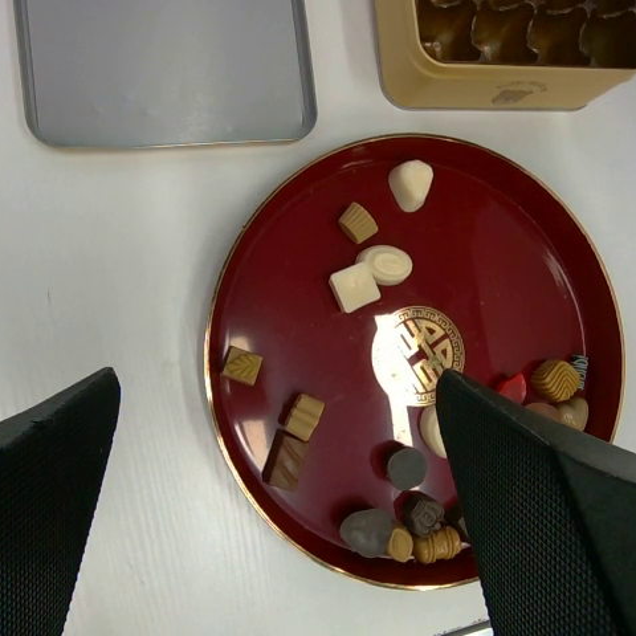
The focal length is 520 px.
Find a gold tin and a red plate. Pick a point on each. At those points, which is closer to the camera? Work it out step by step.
Gold tin: at (418, 80), depth ≈ 34.3 cm
Red plate: at (506, 264), depth ≈ 38.3 cm
Comparison: 34.3 < 38.3
Answer: gold tin
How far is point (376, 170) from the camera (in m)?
0.364
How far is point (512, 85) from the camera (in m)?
0.356
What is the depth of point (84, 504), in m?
0.123
